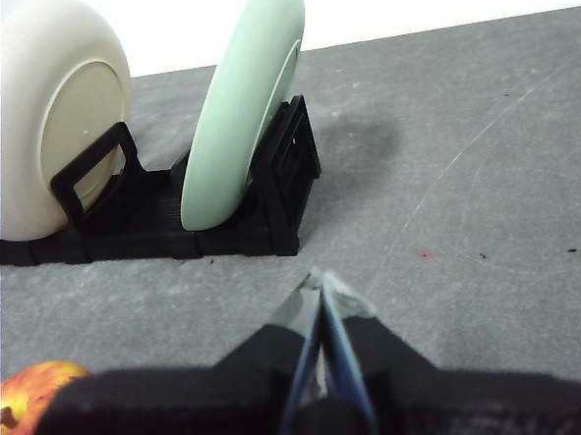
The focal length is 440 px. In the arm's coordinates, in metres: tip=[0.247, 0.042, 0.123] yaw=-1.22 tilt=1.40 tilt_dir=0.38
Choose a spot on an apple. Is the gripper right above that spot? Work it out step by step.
Apple: pixel (27, 393)
Spot straight below the gripper: below the picture
Offset right in the picture ~ -0.136 m
Offset up in the picture ~ 0.018 m
Picture right, in the arm's axes = (cos(yaw), sin(yaw)) = (cos(-1.22), sin(-1.22)) = (0.344, -0.939)
Picture up, in the arm's axes = (-sin(yaw), cos(yaw)) = (0.939, 0.344)
Move = offset right * picture right + offset up * picture up = -0.136 * (0.344, -0.939) + 0.018 * (0.939, 0.344) = (-0.030, 0.134) m
Goal = tip + move = (0.247, 0.042) + (-0.030, 0.134) = (0.217, 0.176) m
Distance to move = sqrt((-0.030)**2 + 0.134**2) = 0.137 m
Lined up (within 0.02 m)? 0.137 >= 0.02, so no
